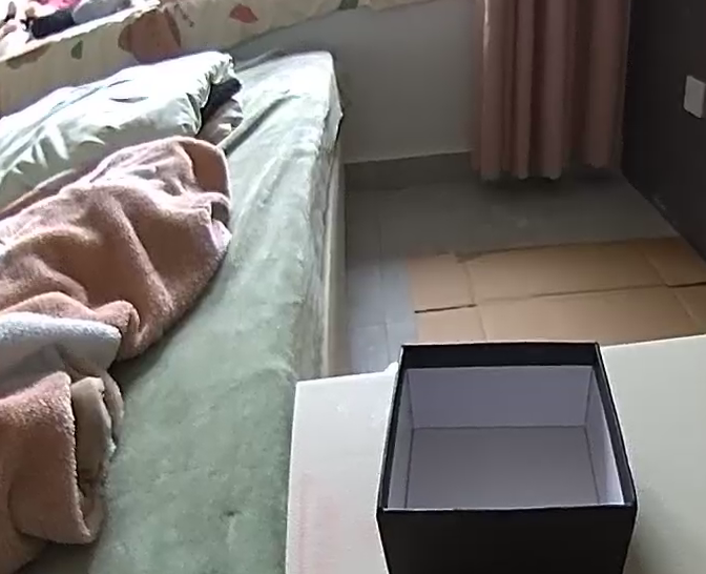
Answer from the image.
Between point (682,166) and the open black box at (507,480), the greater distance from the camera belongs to point (682,166).
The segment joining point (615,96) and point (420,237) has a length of 67 centimetres.
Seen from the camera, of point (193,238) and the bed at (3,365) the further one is point (193,238).
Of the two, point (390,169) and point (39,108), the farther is point (390,169).
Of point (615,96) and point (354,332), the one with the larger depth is point (615,96).
